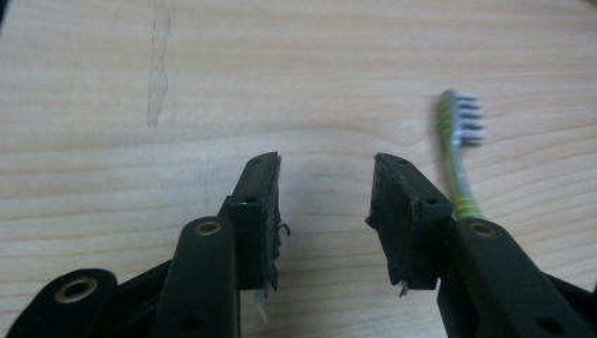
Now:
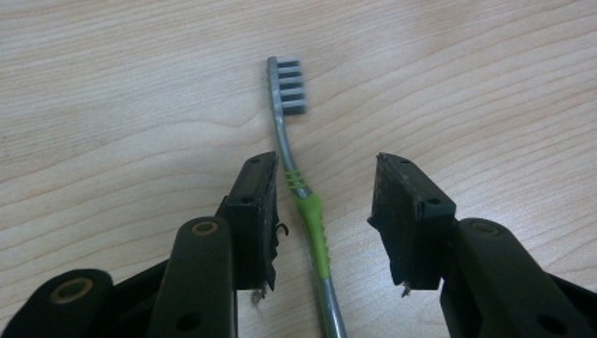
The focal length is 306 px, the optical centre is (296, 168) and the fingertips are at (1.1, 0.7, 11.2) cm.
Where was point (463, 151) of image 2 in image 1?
out of view
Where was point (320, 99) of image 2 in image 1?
[502, 135]
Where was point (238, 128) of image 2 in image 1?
[405, 148]
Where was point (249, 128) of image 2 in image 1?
[416, 150]
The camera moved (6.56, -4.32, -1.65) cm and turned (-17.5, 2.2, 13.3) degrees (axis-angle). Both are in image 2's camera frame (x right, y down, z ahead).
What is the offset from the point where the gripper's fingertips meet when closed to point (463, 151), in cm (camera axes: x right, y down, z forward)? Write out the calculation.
Same point in image 1: out of view, so can't triangulate
Depth ≈ 15.3 cm
Right of the camera = (x - centre x) * depth / focal length = (463 - 296) * 15.3 / 306 = 8.3 cm
Down from the camera = (y - centre y) * depth / focal length = (151 - 168) * 15.3 / 306 = -0.9 cm
Offset = (right, down, depth) - fingertips = (8.3, -0.9, 15.3) - (1.1, 0.7, 11.2) = (7.2, -1.6, 4.1) cm
Would closing now pinch that exact spot? no
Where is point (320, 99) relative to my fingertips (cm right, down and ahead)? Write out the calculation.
Same point in image 1: (502, 135)
Lens distortion: small
Corrected for the turn = (502, 135) rotated by (17.5, -2.2, -13.3) degrees = (481, -14)
Disparity in x = 481 - 320 = 161 px
Pixels from centre = 481 - 296 = 185 px
Depth = (focal length * move right - pixels from centre * move ahead) / disparity = (306 * 6.56 - 185 * (-1.65)) / 161 = (2007.36 - (-305.25)) / 161 = 2312.61 / 161 = 14.4 cm
Right of the camera = (x - centre x) * depth / focal length = (320 - 296) * 14.4 / 306 = 1.1 cm
Down from the camera = (y - centre y) * depth / focal length = (99 - 168) * 14.4 / 306 = -3.2 cm
Offset = (right, down, depth) - fingertips = (1.1, -3.2, 14.4) - (1.1, 0.7, 11.2) = (0.0, -3.9, 3.2) cm
Would closing now pinch that exact spot? no
